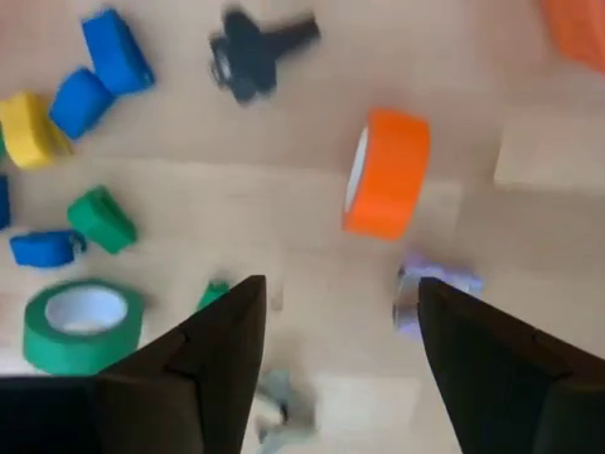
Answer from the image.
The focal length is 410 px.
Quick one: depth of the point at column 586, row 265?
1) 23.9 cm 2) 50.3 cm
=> 1
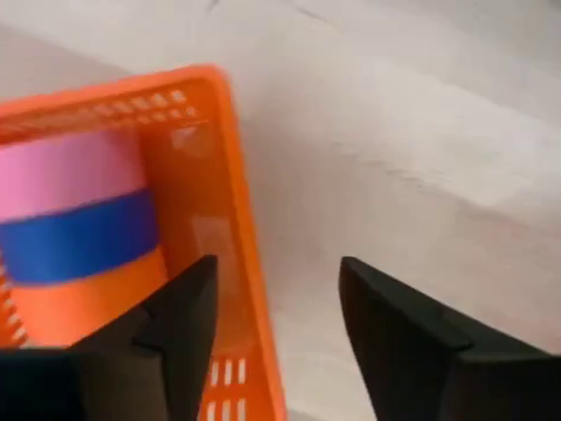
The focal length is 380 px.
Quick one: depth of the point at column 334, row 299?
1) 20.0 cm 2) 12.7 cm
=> 1
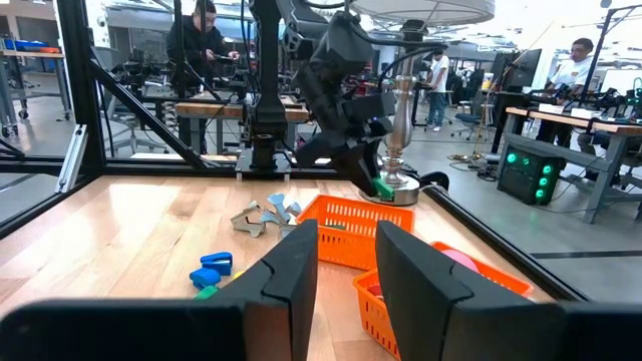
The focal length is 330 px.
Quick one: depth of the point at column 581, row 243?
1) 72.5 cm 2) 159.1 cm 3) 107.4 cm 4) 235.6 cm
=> 4
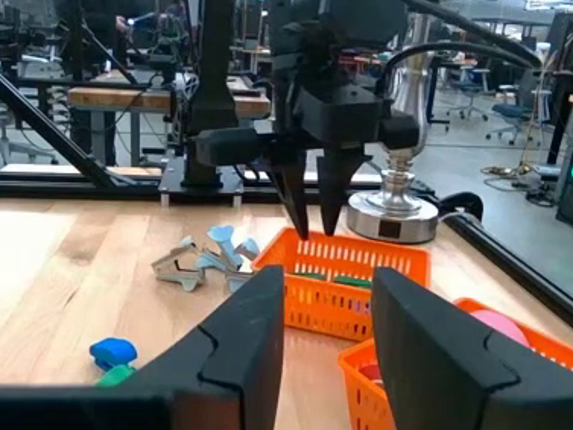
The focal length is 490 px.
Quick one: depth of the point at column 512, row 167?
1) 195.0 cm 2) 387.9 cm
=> 2
